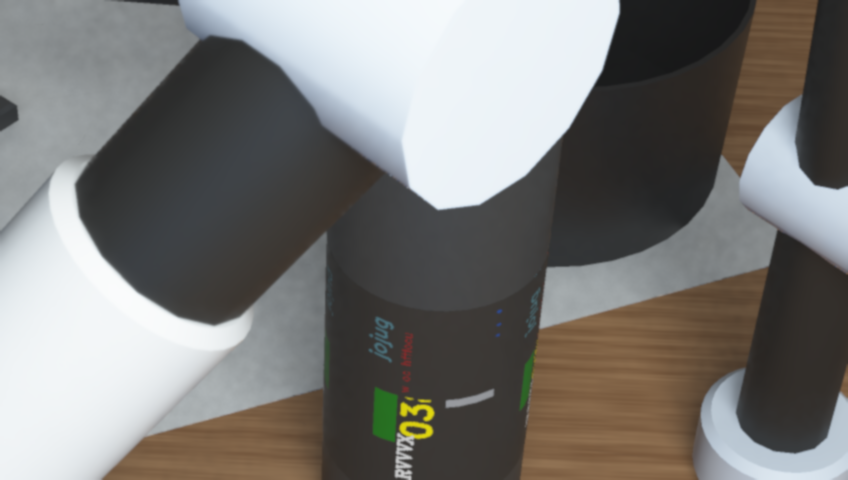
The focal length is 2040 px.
How far from the camera would you say the spot at [538, 218] is? Answer in cm. Roughly is fine.
Answer: Around 76 cm.
How far from the camera would you say the spot at [7, 79] is? Answer in cm. Roughly is fine.
Answer: Around 110 cm.
How far from the camera would you say the spot at [291, 278] is? Answer in cm. Roughly is fine.
Answer: Around 100 cm.
How far from the camera would you say the spot at [513, 261] is? Answer in cm. Roughly is fine.
Answer: Around 77 cm.
How far from the camera would you say the spot at [487, 118] is? Answer in cm. Roughly is fine.
Answer: Around 36 cm.
